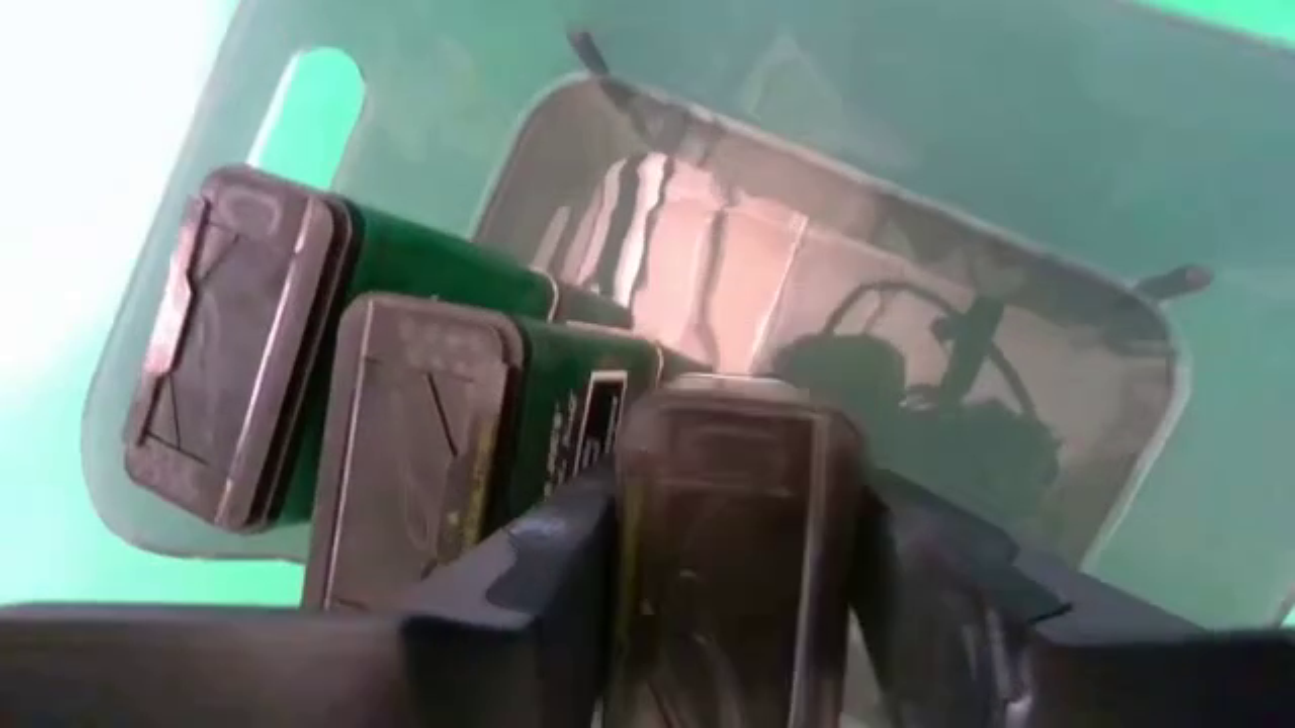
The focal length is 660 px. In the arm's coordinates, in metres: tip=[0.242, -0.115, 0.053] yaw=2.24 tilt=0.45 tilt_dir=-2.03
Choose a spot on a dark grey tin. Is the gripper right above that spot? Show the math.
Dark grey tin: pixel (733, 456)
Where the gripper would land: (713, 485)
Gap right in the picture ≈ 0.006 m
Gap up in the picture ≈ 0.007 m
Picture right, in the arm's axes = (cos(yaw), sin(yaw)) = (cos(2.24), sin(2.24)) = (-0.620, 0.784)
Picture up, in the arm's axes = (-sin(yaw), cos(yaw)) = (-0.784, -0.620)
Move = gap right × picture right + gap up × picture up = 0.006 × (-0.620, 0.784) + 0.007 × (-0.784, -0.620) = (-0.009, 0.000) m
New position = tip + move = (0.242, -0.115) + (-0.009, 0.000) = (0.233, -0.115) m
Distance to move = √((-0.009)² + 0.000²) = 0.009 m
Lined up (within 0.02 m)? 0.009 < 0.02, so yes
